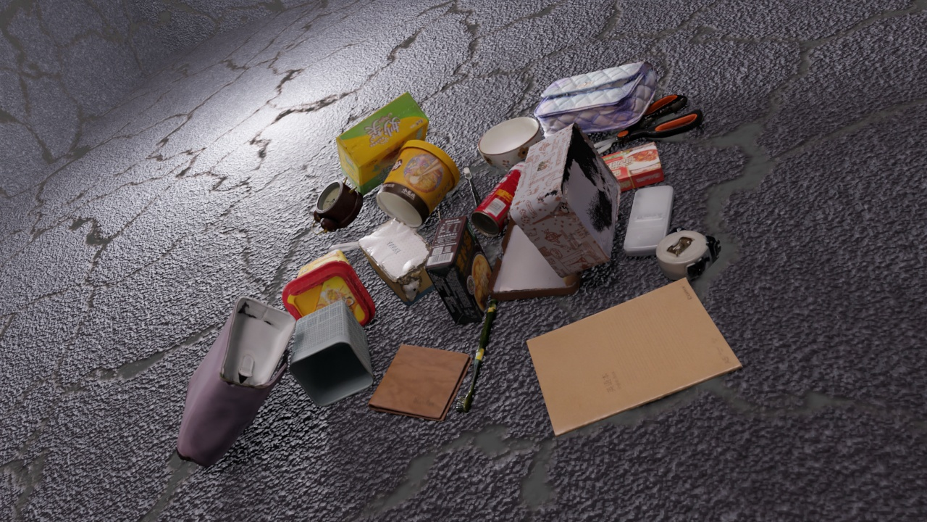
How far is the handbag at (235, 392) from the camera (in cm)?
88.6
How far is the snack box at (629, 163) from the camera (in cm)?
103.0
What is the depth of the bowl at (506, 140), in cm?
117.0
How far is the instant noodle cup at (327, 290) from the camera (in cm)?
102.8
